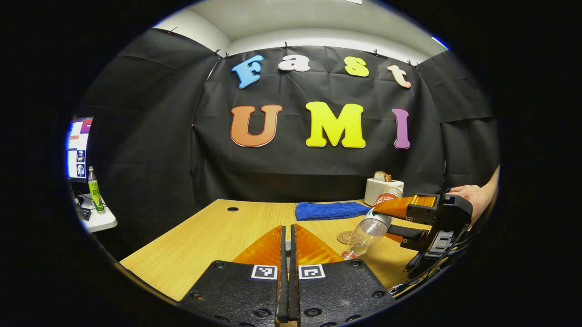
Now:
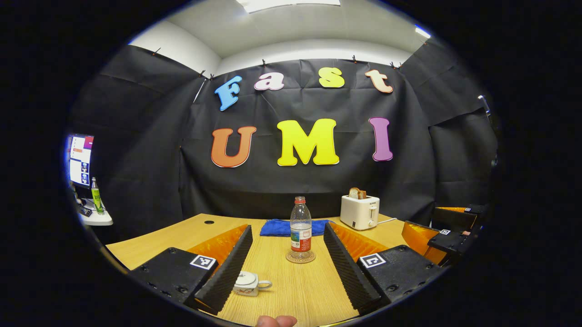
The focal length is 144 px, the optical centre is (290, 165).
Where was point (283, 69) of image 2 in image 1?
[307, 53]
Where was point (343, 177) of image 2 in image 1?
[368, 161]
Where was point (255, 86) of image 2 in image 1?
[279, 66]
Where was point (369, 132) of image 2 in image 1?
[392, 121]
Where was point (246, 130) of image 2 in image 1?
[271, 108]
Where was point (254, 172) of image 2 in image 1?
[280, 152]
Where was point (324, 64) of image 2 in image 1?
[349, 53]
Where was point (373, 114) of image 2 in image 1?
[395, 105]
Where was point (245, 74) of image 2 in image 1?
[266, 54]
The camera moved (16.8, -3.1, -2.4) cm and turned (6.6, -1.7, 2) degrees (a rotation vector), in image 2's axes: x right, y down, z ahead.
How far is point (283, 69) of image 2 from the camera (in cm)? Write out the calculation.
Same point in image 1: (307, 53)
Lens distortion: too large to triangulate
Depth ≈ 83.8 cm
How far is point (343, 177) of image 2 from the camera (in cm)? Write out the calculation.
Same point in image 1: (368, 161)
Lens distortion: too large to triangulate
Depth ≈ 70.7 cm
